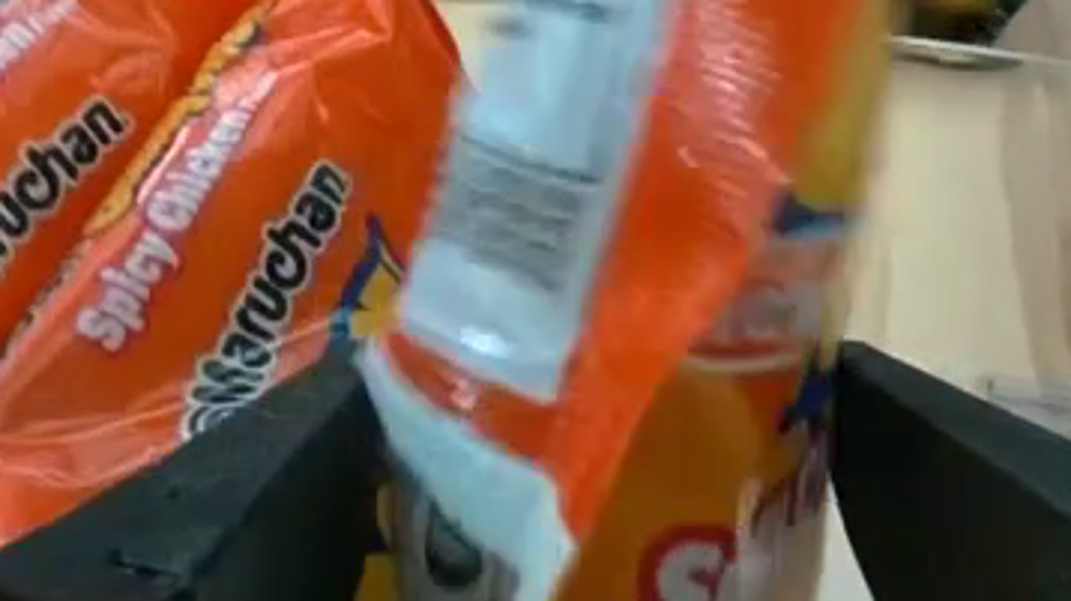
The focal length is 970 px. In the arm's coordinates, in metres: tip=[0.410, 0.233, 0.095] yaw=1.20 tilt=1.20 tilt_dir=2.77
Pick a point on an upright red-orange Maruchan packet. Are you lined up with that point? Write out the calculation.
Upright red-orange Maruchan packet: at (659, 177)
Where the gripper would land, going straight down: (606, 380)
Offset right in the picture ≈ 0.002 m
Offset up in the picture ≈ -0.010 m, ignoring height (the point only appears above the landing spot because of the viewpoint)
Picture right, in the arm's axes = (cos(yaw), sin(yaw)) = (cos(1.20), sin(1.20)) = (0.362, 0.932)
Picture up, in the arm's axes = (-sin(yaw), cos(yaw)) = (-0.932, 0.362)
Move = offset right · picture right + offset up · picture up = 0.002 · (0.362, 0.932) + (-0.010) · (-0.932, 0.362) = (0.010, -0.002) m
New position = tip + move = (0.410, 0.233) + (0.010, -0.002) = (0.420, 0.231) m
Length of the move = √(0.010² + (-0.002)²) = 0.010 m
Lined up (within 0.02 m)? 0.010 < 0.02, so yes
